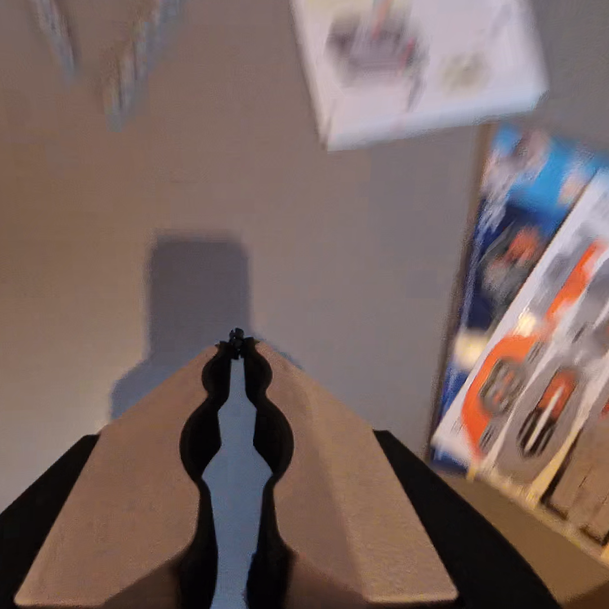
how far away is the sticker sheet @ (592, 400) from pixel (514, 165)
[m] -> roughly 0.135 meters
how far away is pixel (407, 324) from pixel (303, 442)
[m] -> roughly 0.169 meters
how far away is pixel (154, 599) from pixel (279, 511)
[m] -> roughly 0.024 meters
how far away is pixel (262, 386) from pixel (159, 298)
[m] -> roughly 0.124 meters
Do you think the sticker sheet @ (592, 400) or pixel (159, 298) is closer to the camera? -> pixel (159, 298)
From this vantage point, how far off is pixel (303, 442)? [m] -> roughly 0.090 meters
